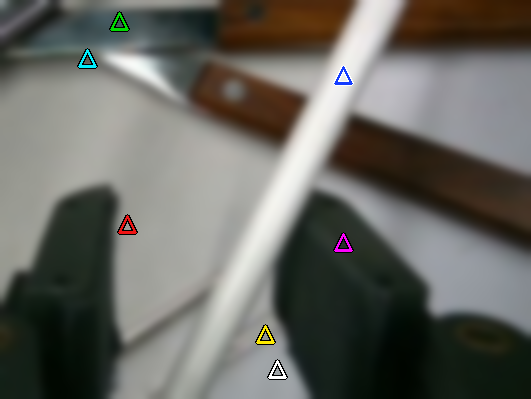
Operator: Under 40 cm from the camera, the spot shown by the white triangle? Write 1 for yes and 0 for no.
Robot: 1
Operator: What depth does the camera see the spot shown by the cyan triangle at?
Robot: 17.1 cm.
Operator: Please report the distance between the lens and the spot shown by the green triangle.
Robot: 16.7 cm.
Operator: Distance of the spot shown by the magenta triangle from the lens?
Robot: 8.5 cm.
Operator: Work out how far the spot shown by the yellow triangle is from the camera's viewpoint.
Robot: 15.4 cm.
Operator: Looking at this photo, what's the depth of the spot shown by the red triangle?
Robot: 15.9 cm.
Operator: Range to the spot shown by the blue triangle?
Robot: 8.5 cm.
